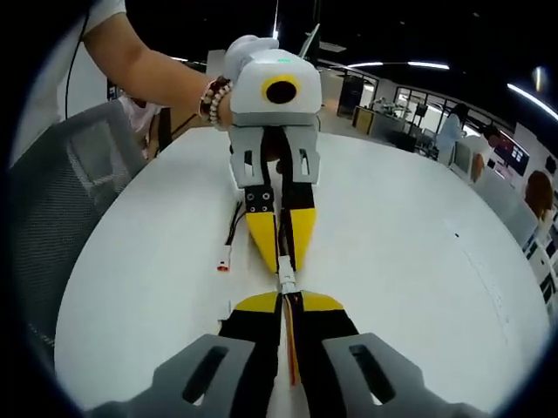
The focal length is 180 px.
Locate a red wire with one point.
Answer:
(292, 348)

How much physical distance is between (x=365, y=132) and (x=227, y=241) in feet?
16.019

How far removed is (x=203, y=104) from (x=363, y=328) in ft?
0.968

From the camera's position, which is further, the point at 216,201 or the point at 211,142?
the point at 211,142

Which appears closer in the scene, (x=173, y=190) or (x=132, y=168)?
(x=173, y=190)

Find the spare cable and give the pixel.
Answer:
(228, 244)

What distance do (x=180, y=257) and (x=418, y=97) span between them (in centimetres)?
659.7

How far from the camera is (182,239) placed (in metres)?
0.169

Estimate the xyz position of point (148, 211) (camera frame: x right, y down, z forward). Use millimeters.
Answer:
(-179, -1, 192)

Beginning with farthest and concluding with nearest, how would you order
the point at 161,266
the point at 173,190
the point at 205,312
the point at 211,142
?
the point at 211,142 → the point at 173,190 → the point at 161,266 → the point at 205,312

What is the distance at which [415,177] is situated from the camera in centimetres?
41.6

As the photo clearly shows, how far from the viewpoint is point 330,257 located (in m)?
0.177

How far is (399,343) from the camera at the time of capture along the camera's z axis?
104mm

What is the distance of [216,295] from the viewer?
0.428 ft

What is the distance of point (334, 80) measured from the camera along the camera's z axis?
14.957 ft

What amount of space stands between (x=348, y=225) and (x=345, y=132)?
4188mm

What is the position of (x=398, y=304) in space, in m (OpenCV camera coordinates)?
(0.109, 0.089, 0.136)

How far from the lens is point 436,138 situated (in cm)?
338.3

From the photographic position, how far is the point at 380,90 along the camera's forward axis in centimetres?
441.4

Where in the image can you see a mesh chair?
[52, 200]

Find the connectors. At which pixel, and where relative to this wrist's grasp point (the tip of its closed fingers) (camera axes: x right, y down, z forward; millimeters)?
(287,280), offset (-10, -3, 4)
